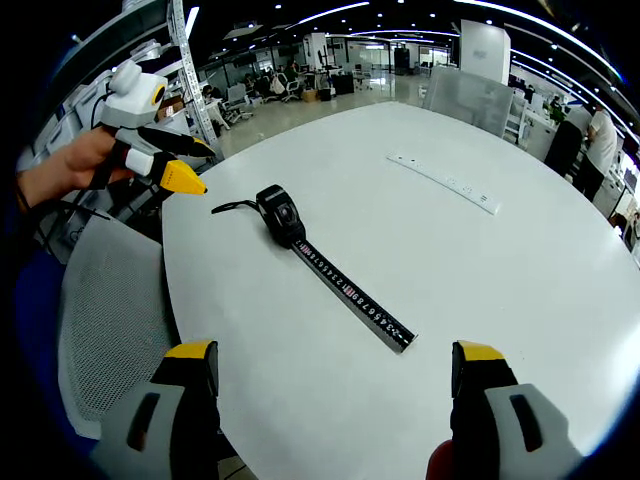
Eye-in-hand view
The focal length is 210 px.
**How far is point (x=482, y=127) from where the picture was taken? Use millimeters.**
Looks like 674 millimeters.

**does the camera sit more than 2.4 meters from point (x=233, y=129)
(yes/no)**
yes

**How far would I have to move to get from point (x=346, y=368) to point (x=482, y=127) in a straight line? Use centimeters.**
108.0 centimeters

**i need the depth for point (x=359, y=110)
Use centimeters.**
79.8 centimeters from the camera.

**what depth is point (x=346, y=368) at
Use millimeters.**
Maybe 215 millimeters.

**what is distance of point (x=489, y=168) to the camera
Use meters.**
I'd estimate 0.439 meters.

